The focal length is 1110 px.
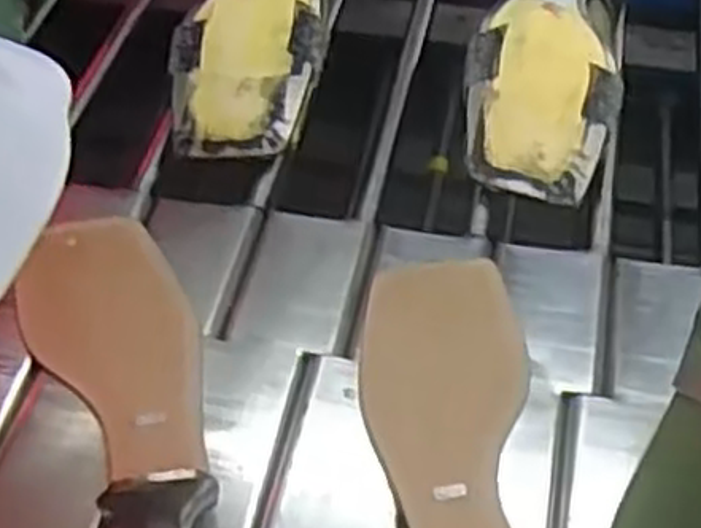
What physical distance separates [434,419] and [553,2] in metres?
0.269

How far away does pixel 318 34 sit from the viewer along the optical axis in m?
0.648

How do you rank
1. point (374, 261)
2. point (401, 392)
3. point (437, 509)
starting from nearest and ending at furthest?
point (437, 509) → point (401, 392) → point (374, 261)

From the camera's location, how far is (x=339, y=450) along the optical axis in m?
0.509

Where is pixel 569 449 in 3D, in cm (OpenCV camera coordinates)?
(10.2, 8.6, 51.5)

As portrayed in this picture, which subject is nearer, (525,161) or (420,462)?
(420,462)

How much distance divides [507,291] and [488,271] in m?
0.014

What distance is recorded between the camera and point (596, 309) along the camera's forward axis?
56.8 cm

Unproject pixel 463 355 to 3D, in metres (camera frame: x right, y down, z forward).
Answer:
(0.055, 0.044, 0.539)

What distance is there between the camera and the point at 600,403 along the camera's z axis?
53.1 cm

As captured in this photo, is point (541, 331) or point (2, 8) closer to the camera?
point (541, 331)

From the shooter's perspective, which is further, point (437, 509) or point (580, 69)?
point (580, 69)

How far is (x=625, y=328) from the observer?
22.17 inches

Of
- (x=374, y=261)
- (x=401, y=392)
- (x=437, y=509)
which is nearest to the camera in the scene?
(x=437, y=509)

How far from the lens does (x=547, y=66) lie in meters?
0.629

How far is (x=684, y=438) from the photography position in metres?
0.451

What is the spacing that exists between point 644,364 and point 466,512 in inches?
5.28

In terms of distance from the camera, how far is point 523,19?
640 millimetres

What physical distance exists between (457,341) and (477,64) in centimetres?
17.6

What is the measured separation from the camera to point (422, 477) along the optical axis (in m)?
0.493

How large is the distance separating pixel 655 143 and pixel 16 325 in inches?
24.02

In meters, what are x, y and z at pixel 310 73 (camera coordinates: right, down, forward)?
(-0.023, -0.109, 0.642)

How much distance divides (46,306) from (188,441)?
0.363 feet
